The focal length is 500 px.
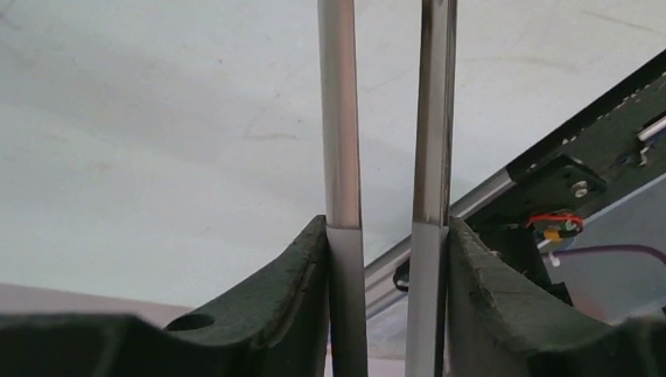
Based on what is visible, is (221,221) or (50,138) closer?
(50,138)

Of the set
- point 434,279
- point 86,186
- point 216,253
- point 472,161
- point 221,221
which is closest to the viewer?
point 434,279

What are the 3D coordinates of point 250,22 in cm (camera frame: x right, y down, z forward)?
(-3.9, -8.0, 24.5)

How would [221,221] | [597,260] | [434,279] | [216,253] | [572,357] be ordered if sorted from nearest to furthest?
[572,357] < [434,279] < [221,221] < [216,253] < [597,260]

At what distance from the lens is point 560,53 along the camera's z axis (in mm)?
278

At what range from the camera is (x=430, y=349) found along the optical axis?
0.388 ft

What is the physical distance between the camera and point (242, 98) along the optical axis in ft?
0.94

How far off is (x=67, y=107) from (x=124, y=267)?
17.9 cm

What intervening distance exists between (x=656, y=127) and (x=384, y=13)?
236 millimetres

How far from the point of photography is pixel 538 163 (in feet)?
1.20

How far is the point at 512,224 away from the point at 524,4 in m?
0.21

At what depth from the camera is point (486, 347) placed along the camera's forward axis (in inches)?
3.10

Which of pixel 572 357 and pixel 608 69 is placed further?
pixel 608 69

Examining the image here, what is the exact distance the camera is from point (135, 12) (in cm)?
23.6

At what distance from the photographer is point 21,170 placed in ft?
1.04

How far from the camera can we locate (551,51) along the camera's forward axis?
0.905 feet

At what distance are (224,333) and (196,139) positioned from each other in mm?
255

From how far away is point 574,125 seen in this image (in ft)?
1.10

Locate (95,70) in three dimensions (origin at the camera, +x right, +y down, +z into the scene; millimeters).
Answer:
(-116, -59, 261)

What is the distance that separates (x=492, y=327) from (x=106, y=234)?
0.36 metres

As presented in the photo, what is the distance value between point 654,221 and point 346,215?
46.9 cm

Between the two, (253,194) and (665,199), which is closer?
(253,194)

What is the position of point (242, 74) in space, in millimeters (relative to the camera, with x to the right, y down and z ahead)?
(-47, -61, 271)
